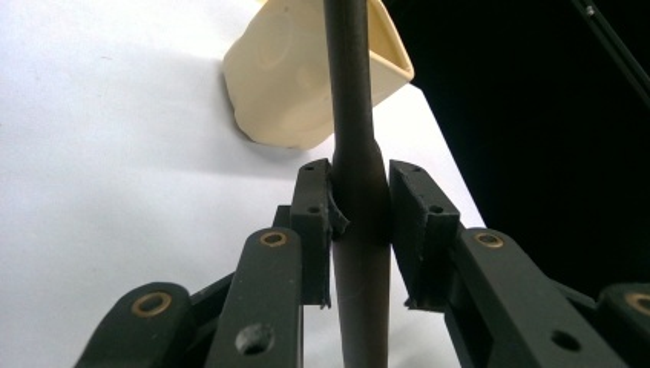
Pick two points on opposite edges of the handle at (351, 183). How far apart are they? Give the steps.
Physical size ≈ 1.5 cm
Endpoints: (332, 184), (385, 182)
Size in pixels = √((385 − 332)² + (184 − 182)²) = 53 px
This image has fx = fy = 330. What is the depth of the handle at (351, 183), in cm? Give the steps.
Depth = focal length × physical size ÷ size in pixels = 330 × 1.5 ÷ 53 = 9.3 cm
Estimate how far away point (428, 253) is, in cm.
7.9
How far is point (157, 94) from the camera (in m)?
0.207
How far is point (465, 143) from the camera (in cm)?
124.3
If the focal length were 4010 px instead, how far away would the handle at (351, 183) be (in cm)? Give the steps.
Depth = focal length × physical size ÷ size in pixels = 4010 × 1.5 ÷ 53 = 113.5 cm
